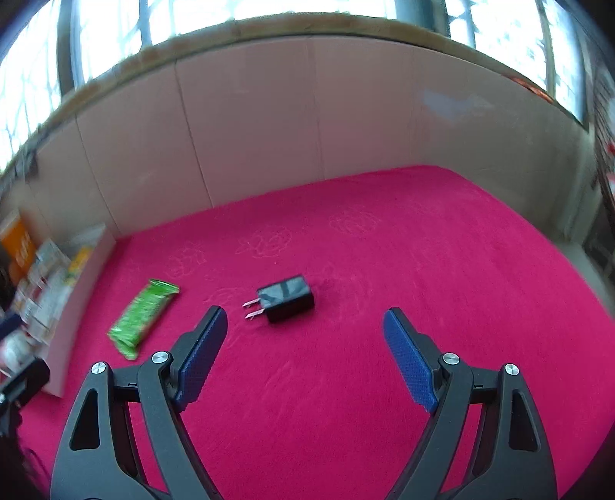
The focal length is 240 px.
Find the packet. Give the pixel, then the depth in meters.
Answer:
[143, 318], 0.193 meters

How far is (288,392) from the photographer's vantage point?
146 millimetres

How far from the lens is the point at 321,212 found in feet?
1.030

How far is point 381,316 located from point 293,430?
4.49 inches

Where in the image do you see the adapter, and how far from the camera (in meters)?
(285, 298), 0.187 meters

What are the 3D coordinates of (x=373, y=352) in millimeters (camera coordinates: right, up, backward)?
(52, -76, -162)

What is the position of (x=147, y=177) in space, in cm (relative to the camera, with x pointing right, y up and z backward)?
(-24.9, 11.8, -30.4)

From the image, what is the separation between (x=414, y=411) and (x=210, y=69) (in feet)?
1.412

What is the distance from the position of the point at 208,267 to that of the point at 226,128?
7.95 inches

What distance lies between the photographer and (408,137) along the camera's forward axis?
1.214 ft

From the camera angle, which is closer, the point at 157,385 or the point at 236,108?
the point at 157,385

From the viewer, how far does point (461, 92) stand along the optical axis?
322mm

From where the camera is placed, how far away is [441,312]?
17.6 cm

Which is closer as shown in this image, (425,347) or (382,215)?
(425,347)

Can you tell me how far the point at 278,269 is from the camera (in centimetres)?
24.4

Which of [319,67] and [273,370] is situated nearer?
[273,370]

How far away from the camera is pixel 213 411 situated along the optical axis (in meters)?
0.136

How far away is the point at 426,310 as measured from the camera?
0.591 ft

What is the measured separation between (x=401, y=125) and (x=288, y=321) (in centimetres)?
37.3
